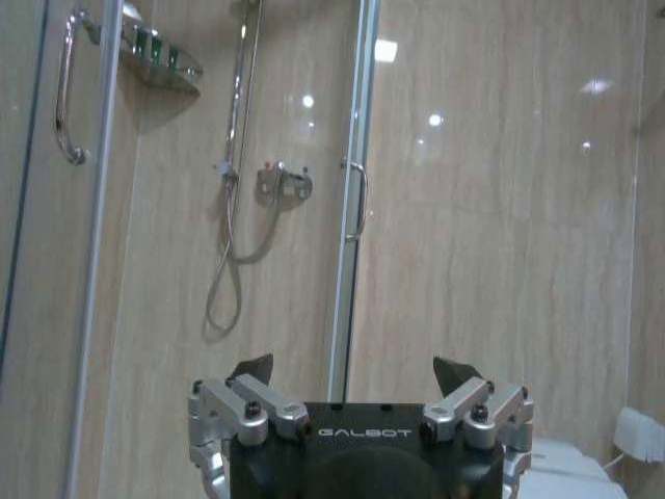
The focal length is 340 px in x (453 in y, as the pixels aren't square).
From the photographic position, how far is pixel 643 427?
3.523 feet

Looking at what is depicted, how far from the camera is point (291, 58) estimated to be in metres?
1.268

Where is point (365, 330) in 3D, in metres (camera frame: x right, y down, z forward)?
(0.097, 0.216, 1.204)

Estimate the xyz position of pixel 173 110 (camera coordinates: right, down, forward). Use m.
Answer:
(-0.604, -0.380, 1.233)

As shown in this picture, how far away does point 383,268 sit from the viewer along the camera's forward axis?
122.5 cm

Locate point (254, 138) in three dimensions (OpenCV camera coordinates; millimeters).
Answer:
(-308, -305, 1241)

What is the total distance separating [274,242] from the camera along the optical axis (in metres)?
1.214

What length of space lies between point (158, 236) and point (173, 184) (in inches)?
5.86

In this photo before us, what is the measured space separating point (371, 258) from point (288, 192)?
35.0 centimetres

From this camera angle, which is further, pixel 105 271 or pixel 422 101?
pixel 422 101

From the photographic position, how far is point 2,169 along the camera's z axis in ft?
1.476

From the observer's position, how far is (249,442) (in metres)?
0.129

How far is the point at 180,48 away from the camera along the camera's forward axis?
1.244 metres

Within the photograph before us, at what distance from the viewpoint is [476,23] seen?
1291mm

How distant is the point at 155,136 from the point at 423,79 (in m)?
1.005

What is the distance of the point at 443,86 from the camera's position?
127.7 centimetres

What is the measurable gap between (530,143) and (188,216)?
4.198ft

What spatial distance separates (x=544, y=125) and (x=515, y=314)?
1.799ft

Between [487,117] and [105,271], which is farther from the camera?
[487,117]

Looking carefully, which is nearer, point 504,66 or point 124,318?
point 124,318

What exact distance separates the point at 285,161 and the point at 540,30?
41.11 inches
